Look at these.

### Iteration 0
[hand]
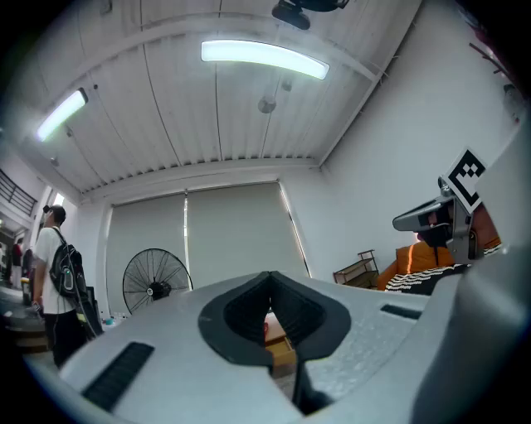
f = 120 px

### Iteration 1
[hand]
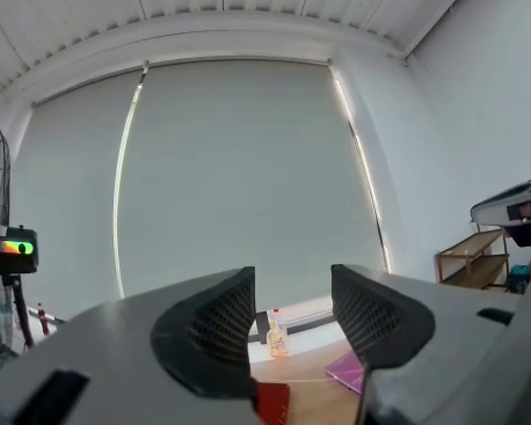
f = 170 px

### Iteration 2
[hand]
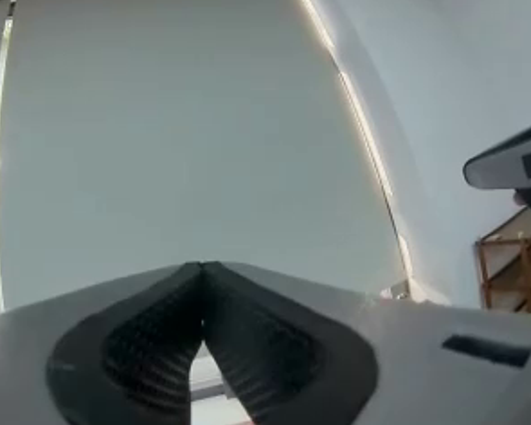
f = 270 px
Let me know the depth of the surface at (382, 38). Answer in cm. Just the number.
127
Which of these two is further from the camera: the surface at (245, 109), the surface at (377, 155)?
surface at (377, 155)
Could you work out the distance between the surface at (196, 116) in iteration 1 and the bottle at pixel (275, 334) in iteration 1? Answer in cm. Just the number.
147
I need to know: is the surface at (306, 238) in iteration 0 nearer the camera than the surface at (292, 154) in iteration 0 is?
yes
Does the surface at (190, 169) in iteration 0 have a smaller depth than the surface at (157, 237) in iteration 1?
no
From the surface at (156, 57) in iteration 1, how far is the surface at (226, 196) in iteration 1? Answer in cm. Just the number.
147
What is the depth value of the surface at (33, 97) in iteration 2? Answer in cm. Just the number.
84
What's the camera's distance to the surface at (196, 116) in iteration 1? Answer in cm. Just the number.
112
